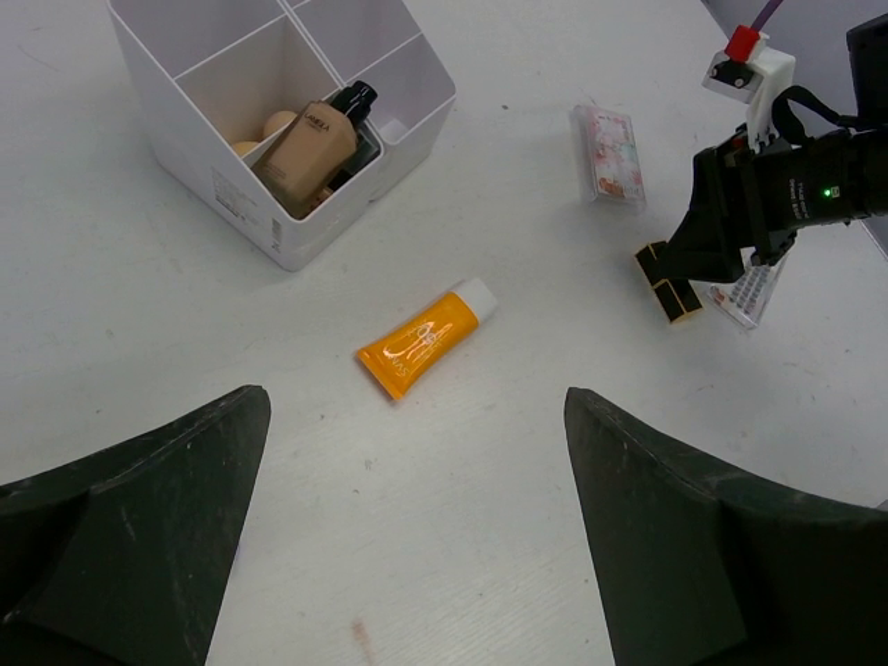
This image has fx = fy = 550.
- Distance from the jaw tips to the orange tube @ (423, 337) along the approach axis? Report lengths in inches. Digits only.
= 6.7
